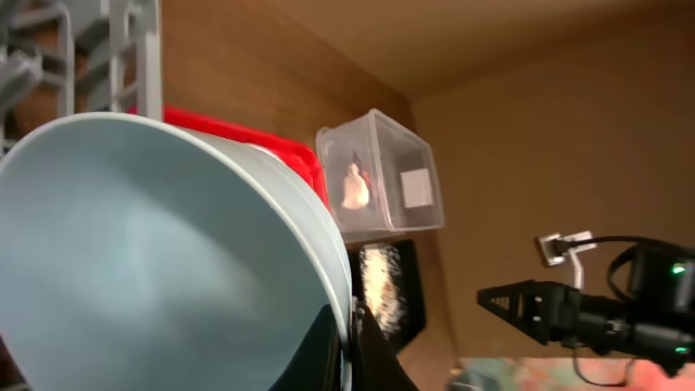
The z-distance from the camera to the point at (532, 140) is 898mm.
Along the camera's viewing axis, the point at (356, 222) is 530mm out.
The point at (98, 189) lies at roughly 109mm from the camera.
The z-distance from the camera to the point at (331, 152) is 549mm.
